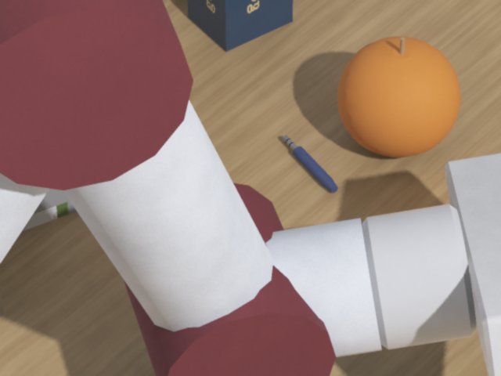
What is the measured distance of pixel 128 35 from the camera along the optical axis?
65.4 centimetres

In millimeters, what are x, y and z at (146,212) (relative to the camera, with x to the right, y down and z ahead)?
(-41, 10, 759)

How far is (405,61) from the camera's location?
1.032m

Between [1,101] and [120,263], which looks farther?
[120,263]

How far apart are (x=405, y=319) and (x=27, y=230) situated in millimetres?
251

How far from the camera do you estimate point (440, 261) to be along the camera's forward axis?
0.863m

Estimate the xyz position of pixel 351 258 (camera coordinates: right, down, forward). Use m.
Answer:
(0.046, 0.032, 0.868)

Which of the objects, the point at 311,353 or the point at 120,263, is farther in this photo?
the point at 311,353

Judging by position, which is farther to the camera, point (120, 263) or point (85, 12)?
point (120, 263)

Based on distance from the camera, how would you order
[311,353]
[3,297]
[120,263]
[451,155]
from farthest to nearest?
1. [451,155]
2. [3,297]
3. [311,353]
4. [120,263]

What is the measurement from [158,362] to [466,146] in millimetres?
285

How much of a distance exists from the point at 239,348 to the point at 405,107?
225 mm

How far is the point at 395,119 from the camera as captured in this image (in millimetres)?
1027

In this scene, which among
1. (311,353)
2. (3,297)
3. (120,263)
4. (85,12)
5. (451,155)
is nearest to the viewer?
(85,12)

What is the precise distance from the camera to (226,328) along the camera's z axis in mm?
842

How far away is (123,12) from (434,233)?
268mm

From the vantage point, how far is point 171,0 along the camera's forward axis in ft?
3.844

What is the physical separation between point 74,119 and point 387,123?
0.382 meters

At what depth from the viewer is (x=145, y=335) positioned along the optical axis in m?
0.881

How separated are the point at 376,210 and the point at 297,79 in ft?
0.384

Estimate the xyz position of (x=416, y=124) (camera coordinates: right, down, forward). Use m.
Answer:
(0.089, -0.034, 1.030)

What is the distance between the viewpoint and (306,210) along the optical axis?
1038 millimetres

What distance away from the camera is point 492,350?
2.704 ft
